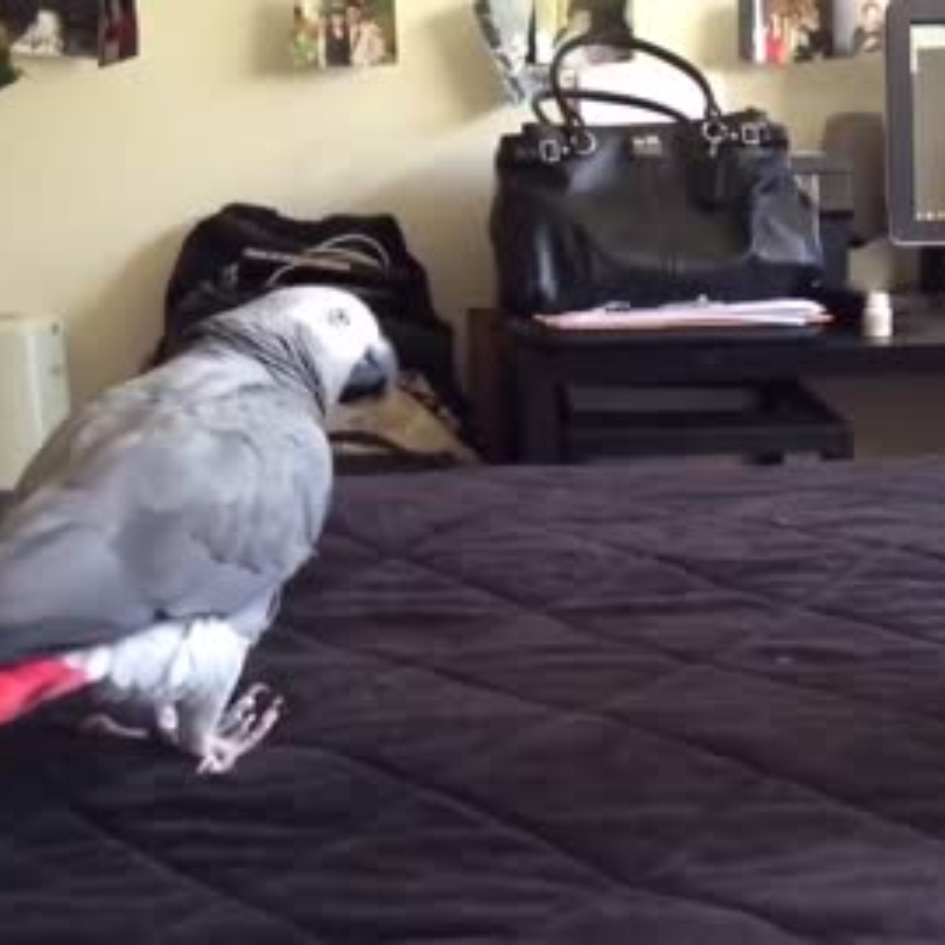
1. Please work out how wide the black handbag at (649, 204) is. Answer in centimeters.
Around 34.7cm
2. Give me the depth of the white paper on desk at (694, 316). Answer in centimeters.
Around 271.7cm
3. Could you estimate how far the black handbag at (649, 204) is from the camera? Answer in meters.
Around 2.816m
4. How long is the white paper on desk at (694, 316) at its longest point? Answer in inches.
Around 11.8in
